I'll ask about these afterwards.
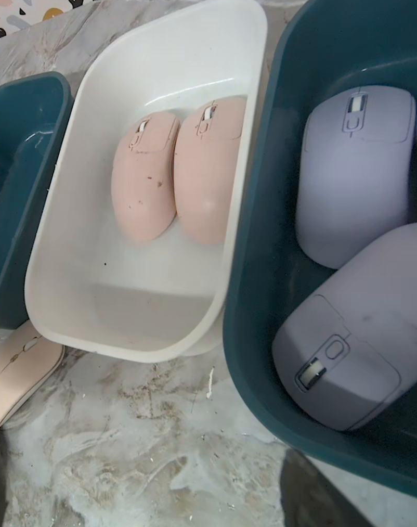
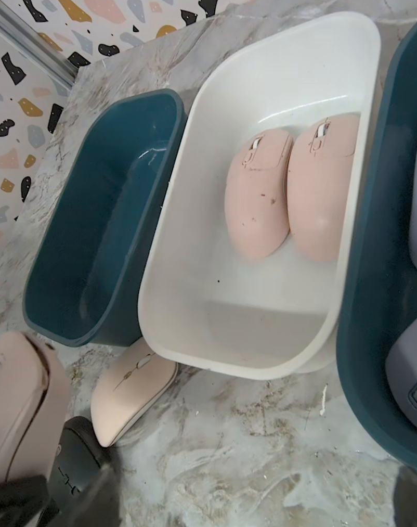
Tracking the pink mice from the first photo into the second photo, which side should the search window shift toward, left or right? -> right
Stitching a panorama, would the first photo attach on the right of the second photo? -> yes
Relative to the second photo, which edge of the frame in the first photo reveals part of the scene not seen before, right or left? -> right
